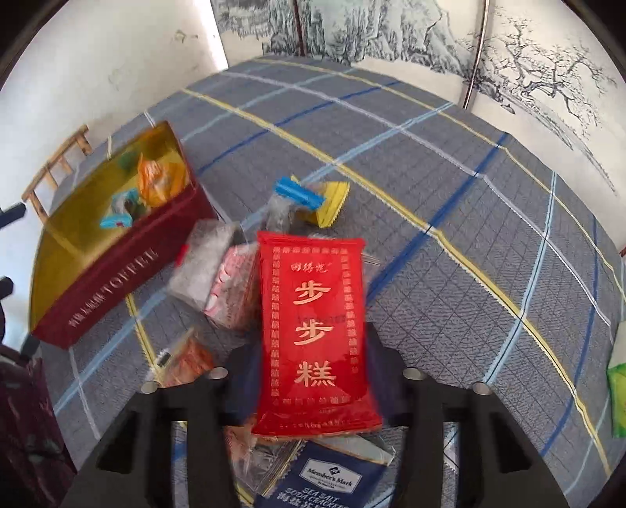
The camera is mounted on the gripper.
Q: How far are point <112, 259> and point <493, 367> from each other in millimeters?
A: approximately 277 millimetres
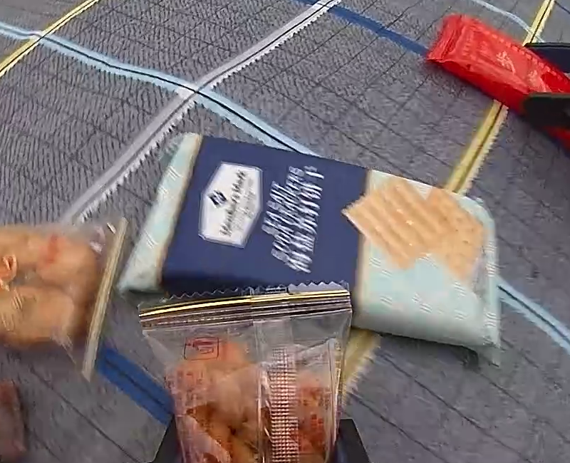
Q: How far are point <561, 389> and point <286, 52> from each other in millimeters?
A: approximately 189 millimetres
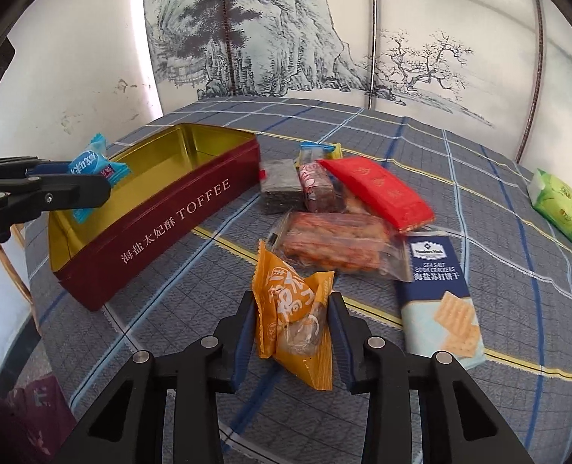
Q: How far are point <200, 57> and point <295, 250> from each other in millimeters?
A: approximately 943 millimetres
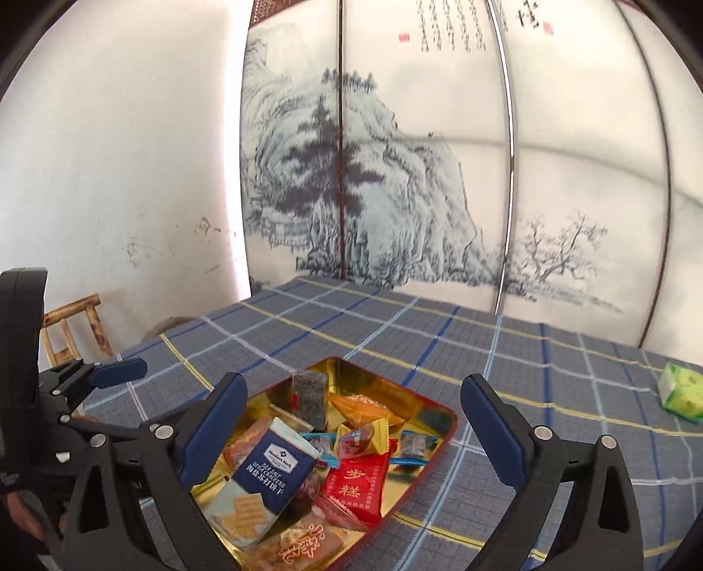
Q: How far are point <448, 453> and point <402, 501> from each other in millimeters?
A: approximately 109 millimetres
